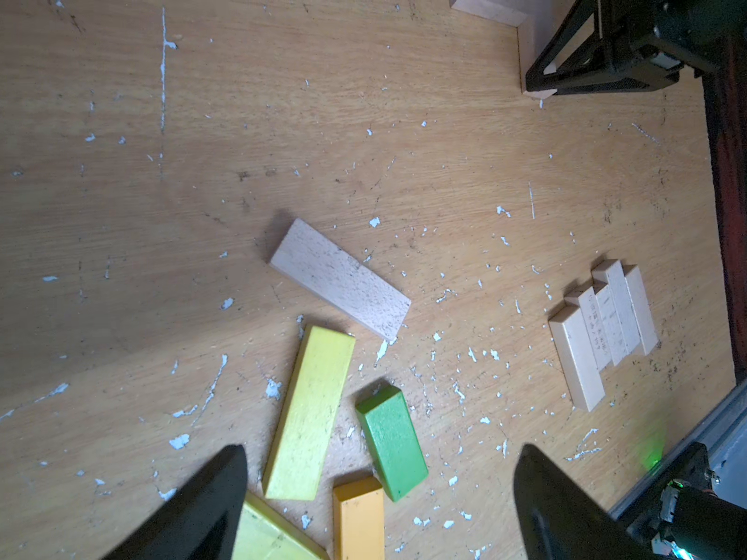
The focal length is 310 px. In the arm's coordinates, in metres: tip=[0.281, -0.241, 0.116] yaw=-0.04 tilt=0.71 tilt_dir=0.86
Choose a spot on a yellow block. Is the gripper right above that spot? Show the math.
Yellow block: at (310, 412)
Spot straight below the gripper: (296, 389)
Gap right in the image ≈ 0.010 m
Gap up in the image ≈ -0.013 m
Image right, in the arm's axes = (cos(yaw), sin(yaw)) = (cos(-0.04), sin(-0.04)) = (0.999, -0.040)
Image up, in the arm's axes = (-sin(yaw), cos(yaw)) = (0.040, 0.999)
Move = gap right · image right + gap up · image up = 0.010 · (0.999, -0.040) + (-0.013) · (0.040, 0.999) = (0.009, -0.013) m
Goal = tip + move = (0.281, -0.241) + (0.009, -0.013) = (0.290, -0.254) m
Distance to move = √(0.009² + (-0.013)²) = 0.016 m
Lined up (within 0.02 m)? 0.016 < 0.02, so yes
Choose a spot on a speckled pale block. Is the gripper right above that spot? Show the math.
Speckled pale block: at (341, 279)
Spot straight below the gripper: (296, 389)
Gap right in the image ≈ 0.027 m
Gap up in the image ≈ 0.059 m
Image right, in the arm's axes = (cos(yaw), sin(yaw)) = (cos(-0.04), sin(-0.04)) = (0.999, -0.040)
Image up, in the arm's axes = (-sin(yaw), cos(yaw)) = (0.040, 0.999)
Move = gap right · image right + gap up · image up = 0.027 · (0.999, -0.040) + 0.059 · (0.040, 0.999) = (0.029, 0.058) m
Goal = tip + move = (0.281, -0.241) + (0.029, 0.058) = (0.310, -0.183) m
Distance to move = √(0.029² + 0.058²) = 0.065 m
Lined up (within 0.02 m)? 0.065 ≥ 0.02, so no
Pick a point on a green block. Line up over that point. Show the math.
Green block: at (391, 441)
Spot straight below the gripper: (296, 389)
Gap right in the image ≈ 0.062 m
Gap up in the image ≈ -0.037 m
Image right, in the arm's axes = (cos(yaw), sin(yaw)) = (cos(-0.04), sin(-0.04)) = (0.999, -0.040)
Image up, in the arm's axes = (-sin(yaw), cos(yaw)) = (0.040, 0.999)
Move = gap right · image right + gap up · image up = 0.062 · (0.999, -0.040) + (-0.037) · (0.040, 0.999) = (0.060, -0.039) m
Goal = tip + move = (0.281, -0.241) + (0.060, -0.039) = (0.341, -0.280) m
Distance to move = √(0.060² + (-0.039)²) = 0.072 m
Already lined up (within 0.02 m)? 0.072 ≥ 0.02, so no
